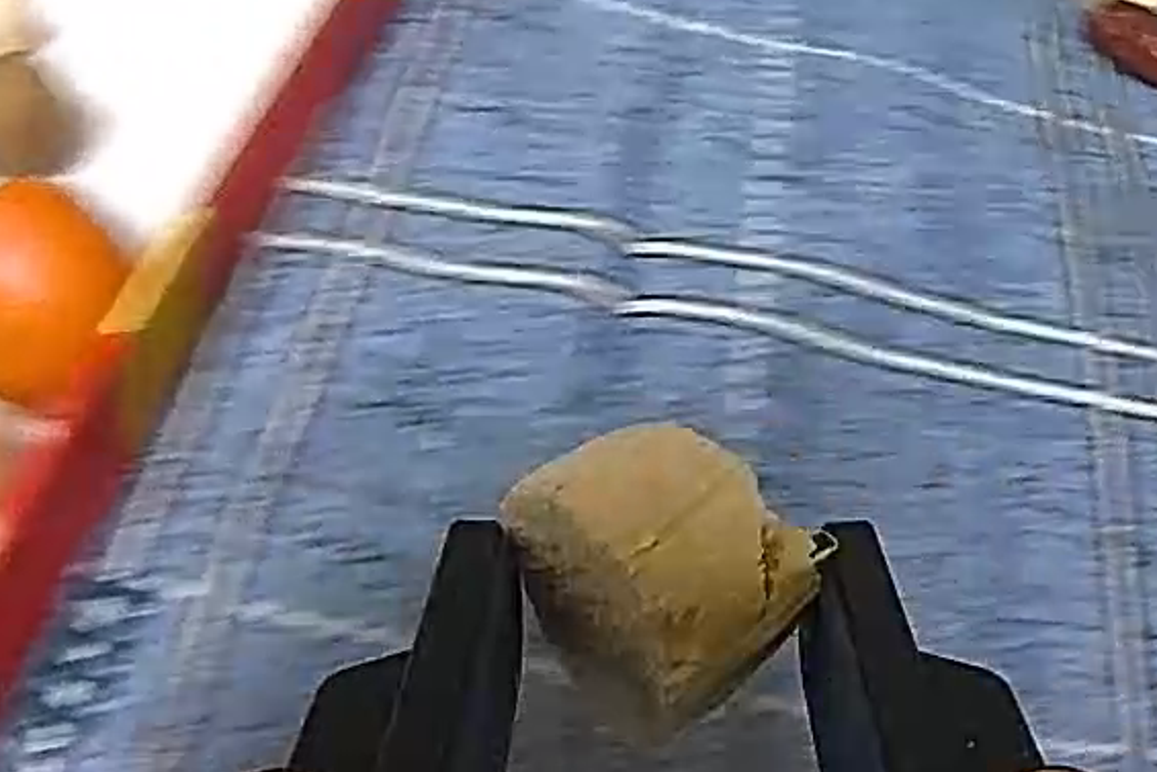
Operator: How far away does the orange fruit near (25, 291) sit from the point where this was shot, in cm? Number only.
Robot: 15.9
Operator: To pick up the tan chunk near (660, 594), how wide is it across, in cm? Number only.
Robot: 2.6
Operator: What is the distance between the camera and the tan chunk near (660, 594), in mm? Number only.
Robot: 105
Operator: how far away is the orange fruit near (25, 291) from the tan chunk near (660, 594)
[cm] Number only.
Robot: 10.4
